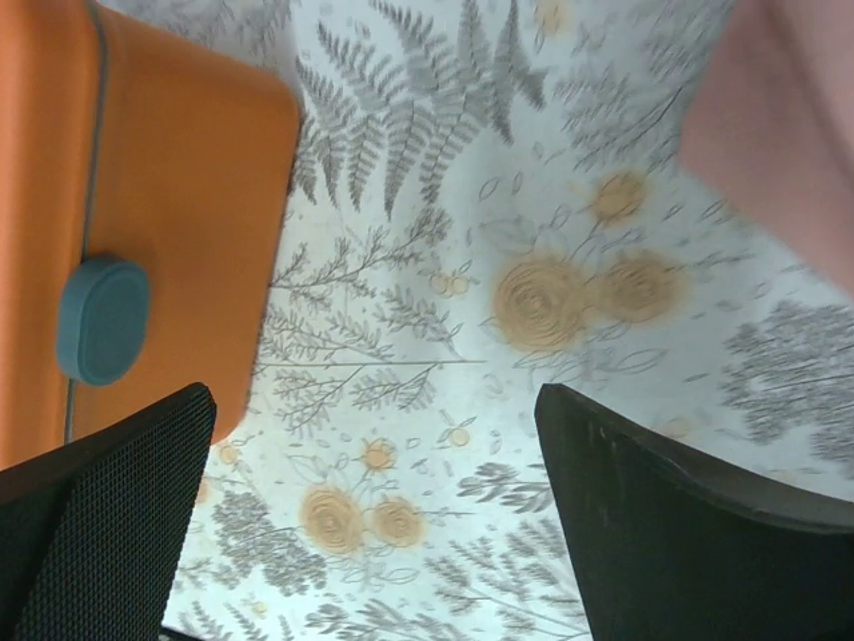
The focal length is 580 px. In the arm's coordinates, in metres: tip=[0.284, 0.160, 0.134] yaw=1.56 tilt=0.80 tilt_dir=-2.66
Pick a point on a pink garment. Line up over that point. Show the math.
Pink garment: at (810, 127)
Spot straight below the gripper: (505, 317)
Gap right in the picture ≈ 0.107 m
Gap up in the picture ≈ 0.076 m
Picture right, in the arm's axes = (cos(yaw), sin(yaw)) = (cos(1.56), sin(1.56)) = (0.011, 1.000)
Picture up, in the arm's axes = (-sin(yaw), cos(yaw)) = (-1.000, 0.011)
Move = gap right * picture right + gap up * picture up = 0.107 * (0.011, 1.000) + 0.076 * (-1.000, 0.011) = (-0.075, 0.108) m
Goal = tip + move = (0.284, 0.160) + (-0.075, 0.108) = (0.209, 0.268) m
Length of the move = sqrt((-0.075)^2 + 0.108^2) = 0.131 m
Lined up before moving (within 0.02 m)? 0.131 >= 0.02, so no
